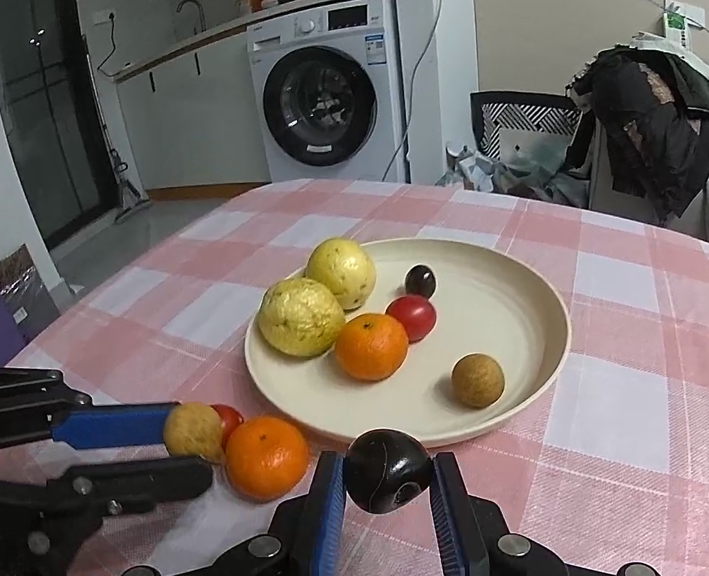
> Of the two, the dark round fruit at (387, 470) and the red tomato at (413, 317), which is closest to the camera?
The nearer one is the dark round fruit.
> From this vantage point, how far off is the cream plate at (545, 330) (millimetres)?
Somewhere near 248 mm.
> Say which is more distant from the camera: the spot at (483, 397) or the spot at (49, 247).
My answer is the spot at (49, 247).
